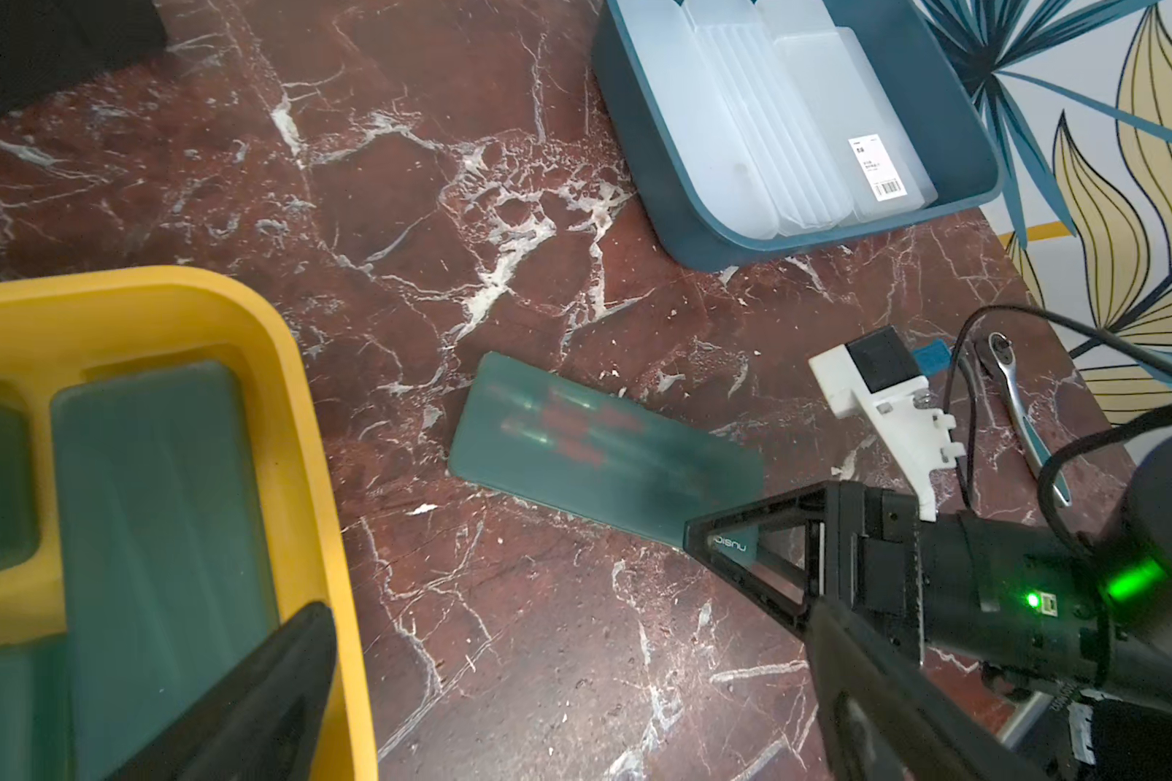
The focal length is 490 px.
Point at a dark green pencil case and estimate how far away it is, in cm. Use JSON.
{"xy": [598, 450], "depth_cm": 30.0}
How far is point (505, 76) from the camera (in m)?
0.390
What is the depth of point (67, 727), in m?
0.188
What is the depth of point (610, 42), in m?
0.364
